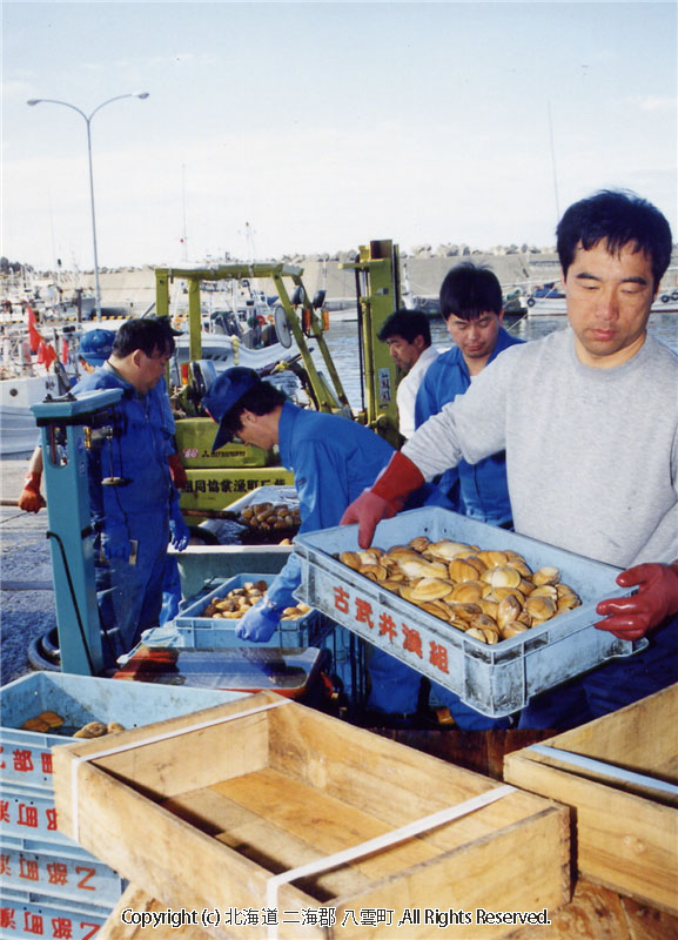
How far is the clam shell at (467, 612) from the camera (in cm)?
205.5
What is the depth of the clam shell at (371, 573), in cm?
225.0
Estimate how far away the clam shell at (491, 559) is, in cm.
233.0
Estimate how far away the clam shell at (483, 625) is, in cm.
200.0
